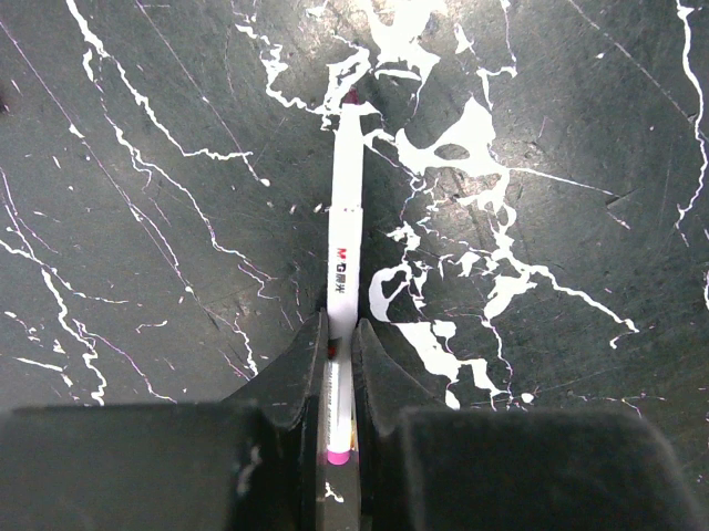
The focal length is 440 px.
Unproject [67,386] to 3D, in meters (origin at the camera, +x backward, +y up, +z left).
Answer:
(-0.170, -0.047, 0.111)

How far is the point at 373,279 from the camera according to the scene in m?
0.143

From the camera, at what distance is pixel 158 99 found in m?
0.124

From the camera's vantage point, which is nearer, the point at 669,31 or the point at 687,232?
the point at 669,31

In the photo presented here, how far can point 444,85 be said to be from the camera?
0.118 m

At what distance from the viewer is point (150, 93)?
124 millimetres

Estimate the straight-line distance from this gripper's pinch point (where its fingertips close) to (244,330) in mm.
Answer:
35

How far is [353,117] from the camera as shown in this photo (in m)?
0.120

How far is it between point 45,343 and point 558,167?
18.8cm

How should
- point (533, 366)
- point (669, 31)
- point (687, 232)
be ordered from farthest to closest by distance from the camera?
point (533, 366), point (687, 232), point (669, 31)

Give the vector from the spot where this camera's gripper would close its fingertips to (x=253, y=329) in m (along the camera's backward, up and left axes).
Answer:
(-0.005, -0.003, 0.031)

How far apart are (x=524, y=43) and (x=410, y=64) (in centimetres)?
3.0

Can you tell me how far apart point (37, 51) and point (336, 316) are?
114mm

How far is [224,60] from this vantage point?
0.119m

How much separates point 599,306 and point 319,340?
0.309 ft

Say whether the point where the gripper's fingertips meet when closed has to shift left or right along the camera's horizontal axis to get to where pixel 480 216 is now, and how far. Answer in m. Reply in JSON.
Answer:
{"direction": "right", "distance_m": 0.042}

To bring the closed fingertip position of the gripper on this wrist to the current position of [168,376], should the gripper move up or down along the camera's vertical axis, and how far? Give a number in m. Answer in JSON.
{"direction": "down", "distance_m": 0.022}

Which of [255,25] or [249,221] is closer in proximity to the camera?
[255,25]

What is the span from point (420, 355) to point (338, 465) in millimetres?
61

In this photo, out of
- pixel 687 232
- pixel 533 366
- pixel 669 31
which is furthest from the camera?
pixel 533 366

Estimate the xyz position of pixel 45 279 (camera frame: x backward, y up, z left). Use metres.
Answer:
(-0.151, -0.004, 0.106)

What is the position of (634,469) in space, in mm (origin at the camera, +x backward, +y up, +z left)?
(-31, -14, -21)

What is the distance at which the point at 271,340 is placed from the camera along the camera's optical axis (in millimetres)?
155

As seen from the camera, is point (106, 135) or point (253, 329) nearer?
point (106, 135)

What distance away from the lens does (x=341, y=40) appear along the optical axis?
0.115m

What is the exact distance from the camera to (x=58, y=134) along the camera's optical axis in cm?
13.0

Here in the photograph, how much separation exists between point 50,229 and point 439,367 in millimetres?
141
